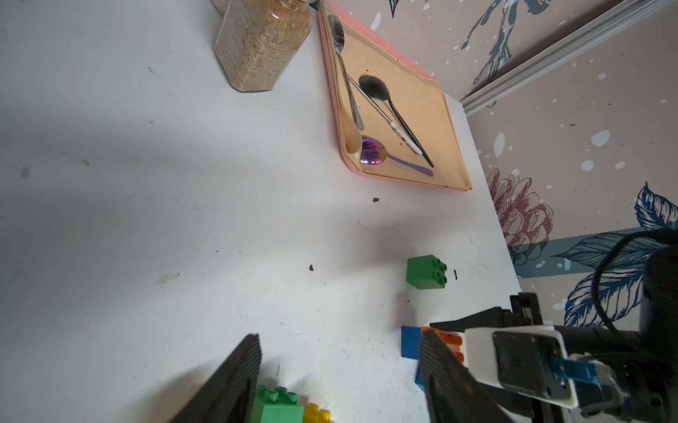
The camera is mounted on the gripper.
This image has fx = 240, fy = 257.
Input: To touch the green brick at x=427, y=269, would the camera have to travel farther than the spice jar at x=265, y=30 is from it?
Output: yes
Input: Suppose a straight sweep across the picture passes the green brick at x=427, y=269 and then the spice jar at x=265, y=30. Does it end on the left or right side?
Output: left
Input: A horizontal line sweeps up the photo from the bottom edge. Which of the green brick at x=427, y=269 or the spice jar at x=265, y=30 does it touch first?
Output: the green brick
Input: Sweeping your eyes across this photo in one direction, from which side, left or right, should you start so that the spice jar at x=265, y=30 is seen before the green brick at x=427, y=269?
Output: left
